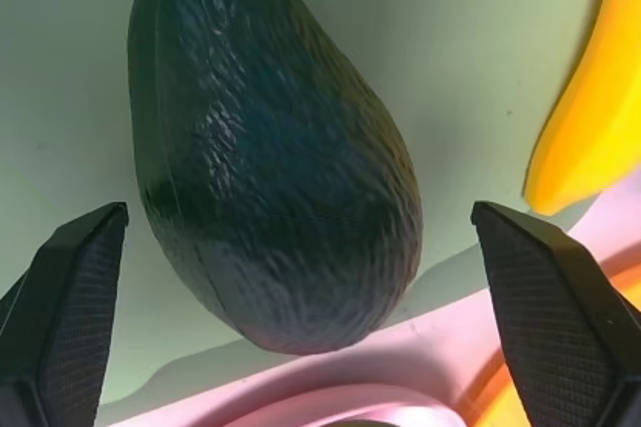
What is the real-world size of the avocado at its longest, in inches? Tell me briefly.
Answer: End to end, the avocado spans about 3.5 inches.
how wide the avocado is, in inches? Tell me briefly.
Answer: Edge to edge, the avocado spans 2.1 inches.
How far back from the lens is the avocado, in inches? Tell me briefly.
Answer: In camera coordinates, the avocado has a depth of 4.4 inches.
